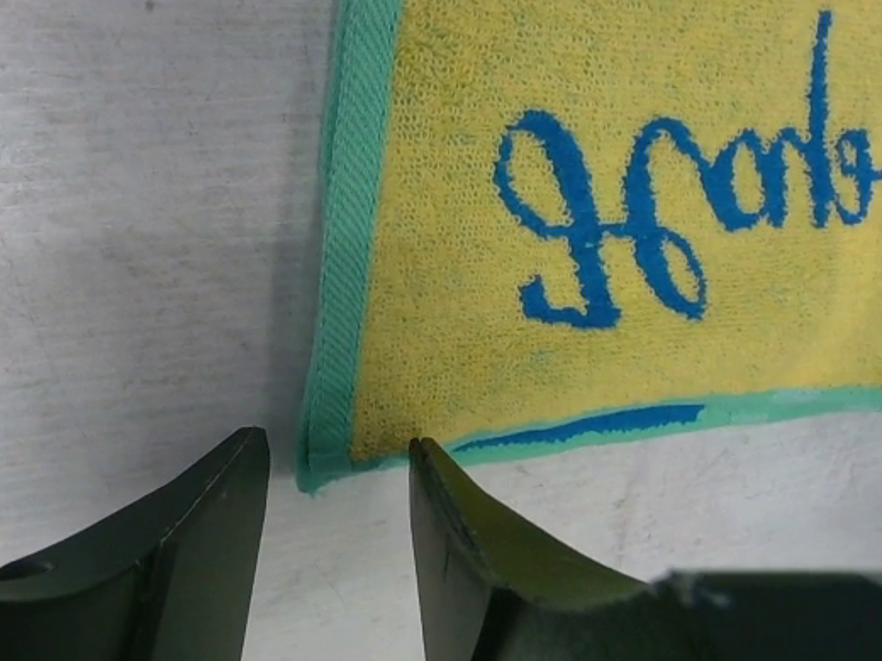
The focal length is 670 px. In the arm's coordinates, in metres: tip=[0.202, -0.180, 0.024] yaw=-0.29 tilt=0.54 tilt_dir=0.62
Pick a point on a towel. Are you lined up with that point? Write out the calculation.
Towel: pixel (616, 173)
Spot straight below the gripper: (327, 435)
Error right in the image ≈ 0.068 m
Error up in the image ≈ 0.056 m
Image right, in the arm's axes = (cos(yaw), sin(yaw)) = (cos(-0.29), sin(-0.29)) = (0.958, -0.286)
Image up, in the arm's axes = (-sin(yaw), cos(yaw)) = (0.286, 0.958)
Move = error right · image right + error up · image up = 0.068 · (0.958, -0.286) + 0.056 · (0.286, 0.958) = (0.081, 0.034) m
Goal = tip + move = (0.202, -0.180) + (0.081, 0.034) = (0.283, -0.146) m
Length of the move = √(0.081² + 0.034²) = 0.088 m
Lined up (within 0.02 m)? 0.088 ≥ 0.02, so no
